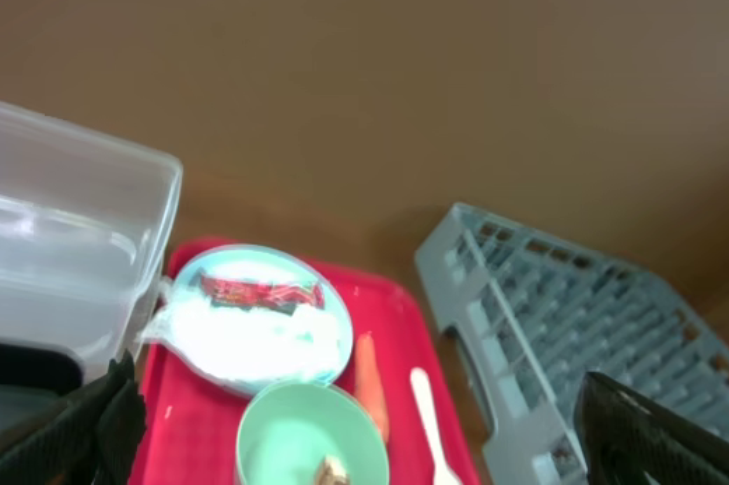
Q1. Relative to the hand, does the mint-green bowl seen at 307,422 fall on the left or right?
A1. Left.

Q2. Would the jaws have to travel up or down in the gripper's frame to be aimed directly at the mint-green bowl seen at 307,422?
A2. Down.

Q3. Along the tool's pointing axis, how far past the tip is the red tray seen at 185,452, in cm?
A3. Around 15.8 cm.

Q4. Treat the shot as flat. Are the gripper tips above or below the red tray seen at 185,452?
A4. Above.

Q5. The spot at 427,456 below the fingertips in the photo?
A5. Yes.

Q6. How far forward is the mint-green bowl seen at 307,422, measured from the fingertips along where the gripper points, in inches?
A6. Around 8.0 in.

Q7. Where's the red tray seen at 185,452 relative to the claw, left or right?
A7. Left.

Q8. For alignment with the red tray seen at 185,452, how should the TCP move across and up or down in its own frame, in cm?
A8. 12.8 cm left, 22.0 cm down.

